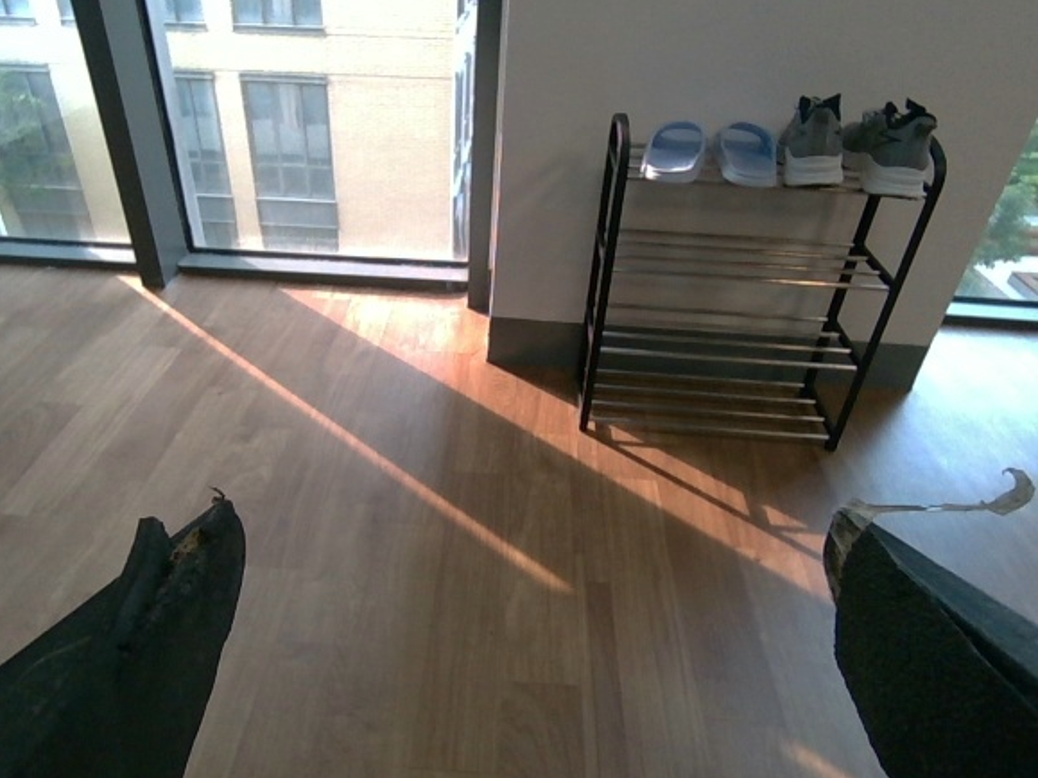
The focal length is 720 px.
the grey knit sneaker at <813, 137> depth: 100.3cm.
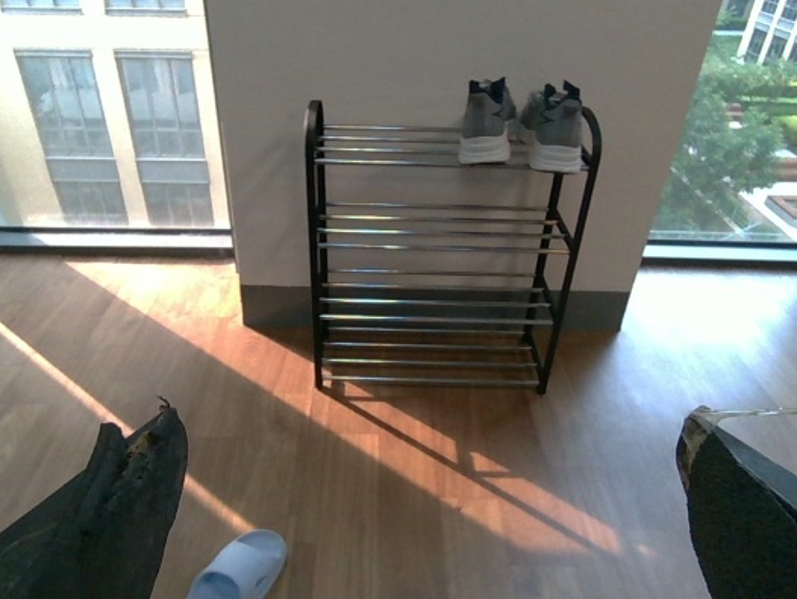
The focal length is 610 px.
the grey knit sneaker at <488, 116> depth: 95.6cm.
